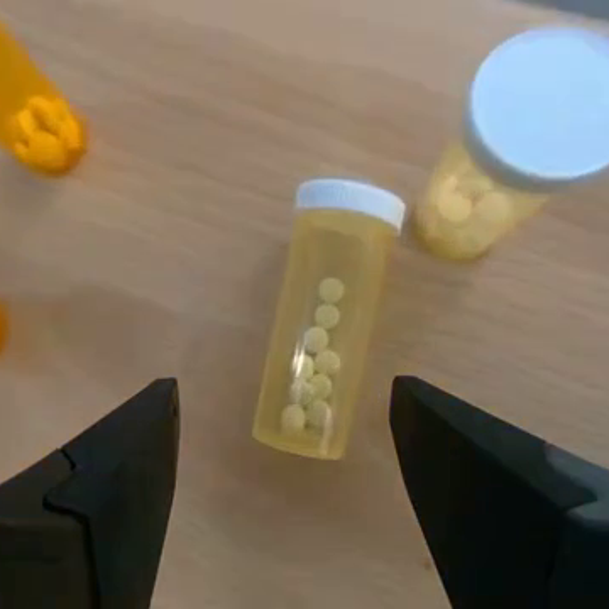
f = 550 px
To place the yellow bottle seen at (x=557, y=93) at the yellowish bottle seen at (x=351, y=213), the robot would have to move it horizontally to the left in the image.
the yellowish bottle seen at (x=351, y=213) is the destination; in depth from the camera, the yellow bottle seen at (x=557, y=93) goes farther
The vertical direction in the image that takes the gripper toward the yellowish bottle seen at (x=351, y=213) is up.
The vertical direction in the picture that takes the yellow bottle seen at (x=557, y=93) to the yellowish bottle seen at (x=351, y=213) is down.
